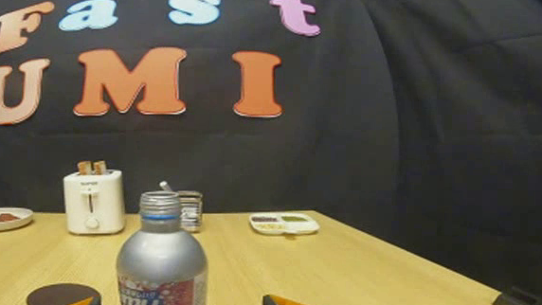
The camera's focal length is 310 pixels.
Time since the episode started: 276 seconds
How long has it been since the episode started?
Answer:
276 seconds
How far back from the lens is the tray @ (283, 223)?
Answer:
The depth is 78.0 centimeters.
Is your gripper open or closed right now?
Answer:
Open
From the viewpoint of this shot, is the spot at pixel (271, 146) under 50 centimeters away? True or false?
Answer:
false
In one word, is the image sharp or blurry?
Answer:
Blurry
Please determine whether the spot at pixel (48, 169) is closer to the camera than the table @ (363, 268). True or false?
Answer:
false
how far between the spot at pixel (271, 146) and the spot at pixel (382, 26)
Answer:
Around 81.5 centimeters, point to point.
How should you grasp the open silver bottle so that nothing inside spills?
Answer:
Gently, keeping it upright
